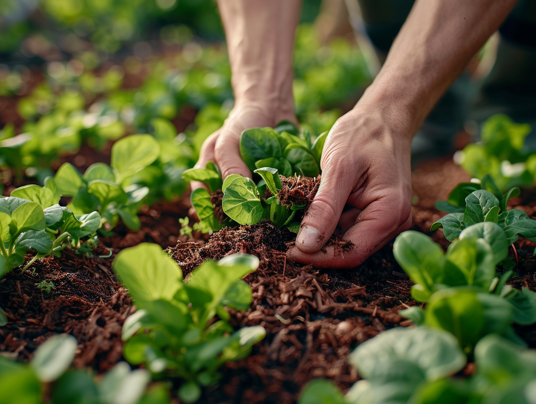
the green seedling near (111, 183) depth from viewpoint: 21 inches
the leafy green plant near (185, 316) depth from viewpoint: 15 inches
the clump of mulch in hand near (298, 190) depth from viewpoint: 19 inches
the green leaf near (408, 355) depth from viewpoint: 13 inches
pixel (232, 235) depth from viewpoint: 19 inches
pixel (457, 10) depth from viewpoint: 21 inches
